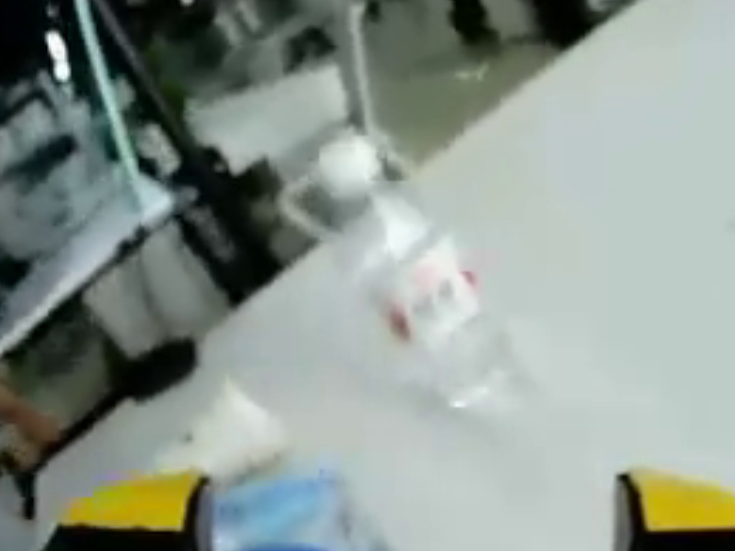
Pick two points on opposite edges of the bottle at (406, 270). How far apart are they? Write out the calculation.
Physical size: about 5.6 cm
Edge pixels: (365, 296), (453, 241)
Size in pixels = sqrt((453 - 365)^2 + (296 - 241)^2) = 104 px
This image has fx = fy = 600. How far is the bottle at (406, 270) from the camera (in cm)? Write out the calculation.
Distance from the camera = focal length * physical size / size in pixels = 600 * 5.6 / 104 = 32.3 cm
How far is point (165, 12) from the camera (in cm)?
393.9
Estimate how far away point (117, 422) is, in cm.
56.0
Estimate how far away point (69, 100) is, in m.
3.948
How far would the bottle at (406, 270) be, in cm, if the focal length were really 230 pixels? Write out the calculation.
Distance from the camera = focal length * physical size / size in pixels = 230 * 5.6 / 104 = 12.4 cm
